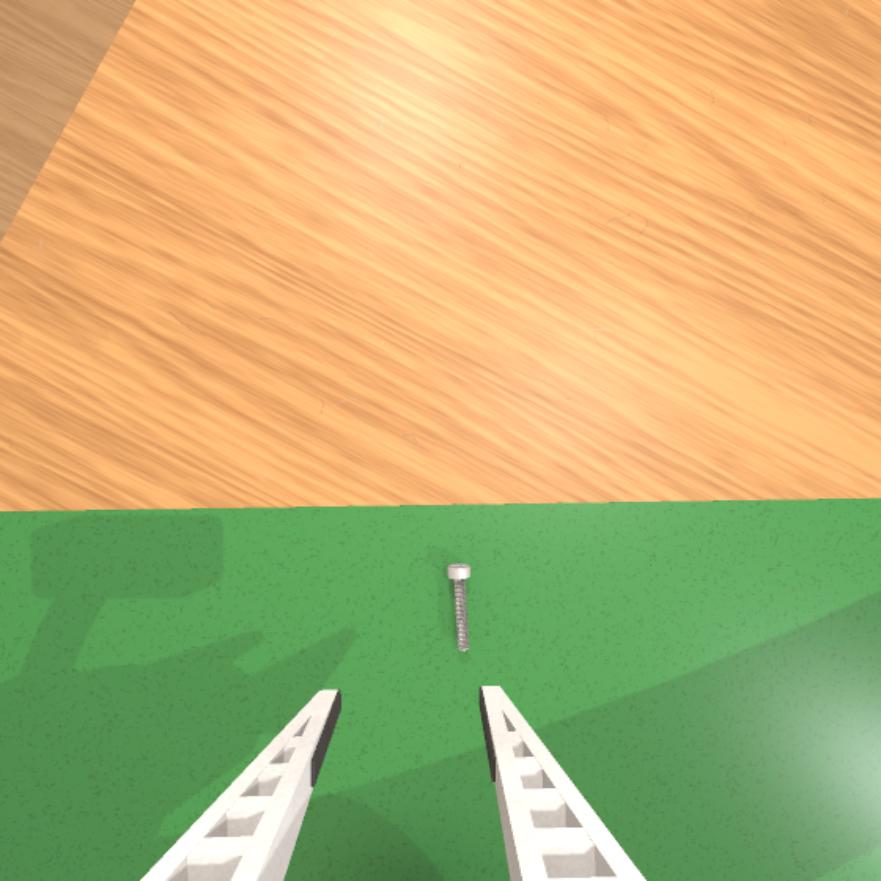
The left-right offset of pixel (13, 523) with respect to the end effector is 8 inches left.
For the fingers to line up with pixel (861, 411), the hand should shift 9 inches right.
In my own camera frame, to point at pixel (861, 411) I have to go up.
To be level with the bolt at (461, 608), the gripper must still advance 5 inches.
From the fingertips, the distance to pixel (362, 678) comes to 6 inches.
In this image, the bolt at (461, 608) sits on the gripper's right.
